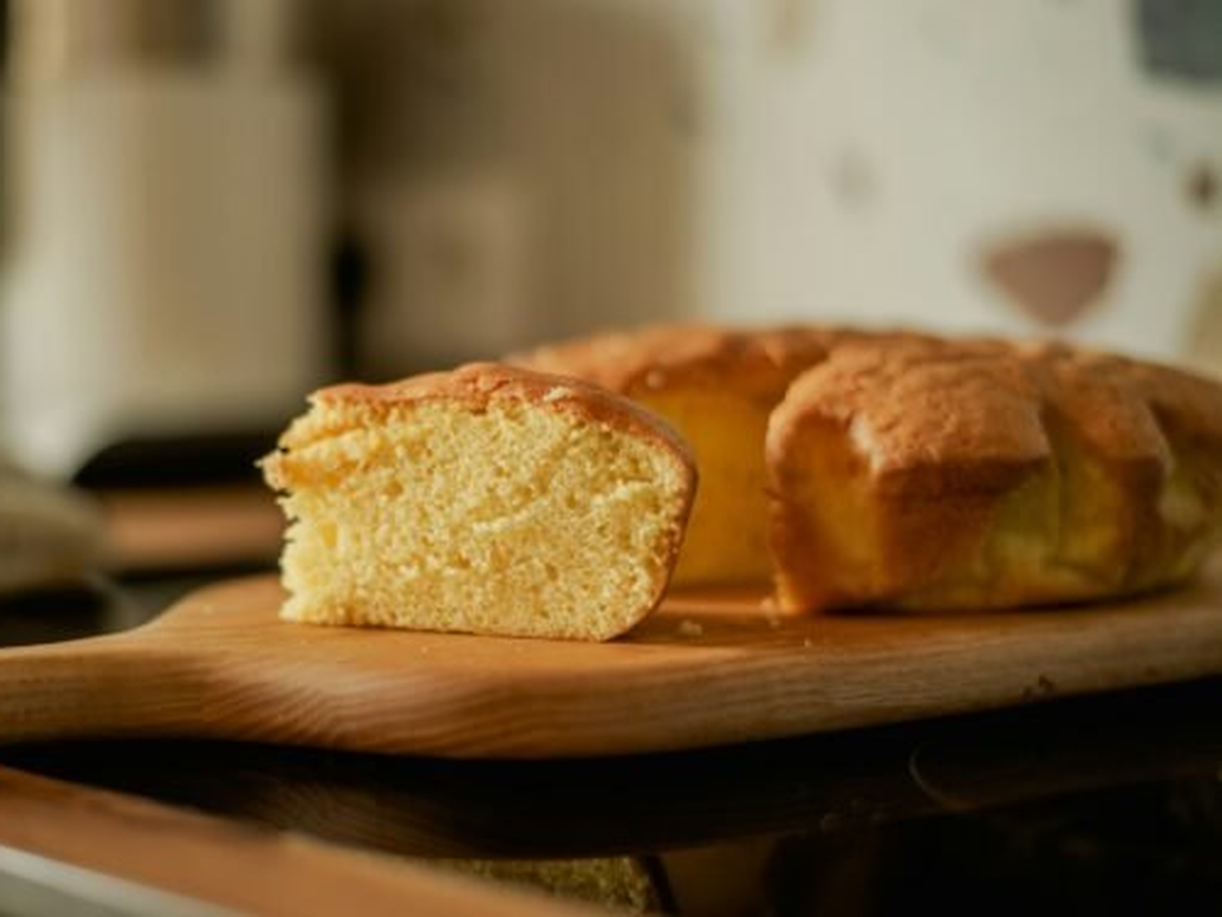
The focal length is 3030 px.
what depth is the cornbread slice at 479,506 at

Somewhere near 710 millimeters.

